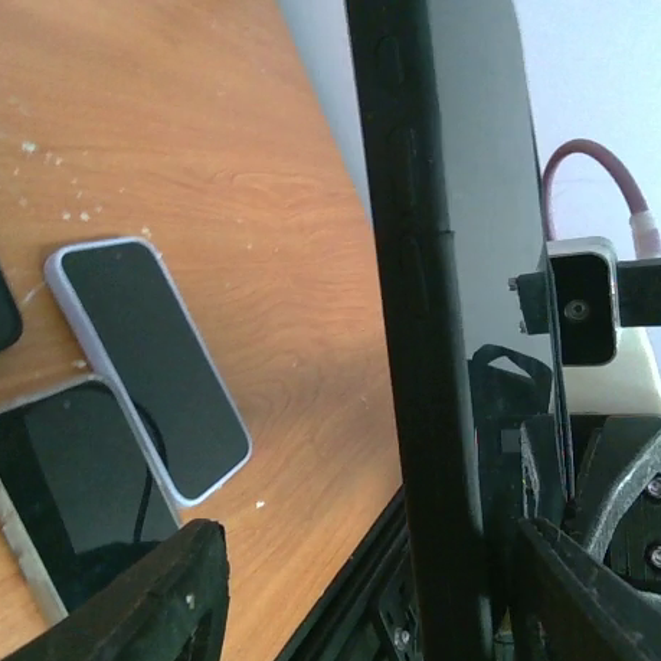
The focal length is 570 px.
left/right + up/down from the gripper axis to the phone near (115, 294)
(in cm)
Left by 13.5 centimeters, then down by 2.9 centimeters.
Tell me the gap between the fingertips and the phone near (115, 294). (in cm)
25.5 centimeters.
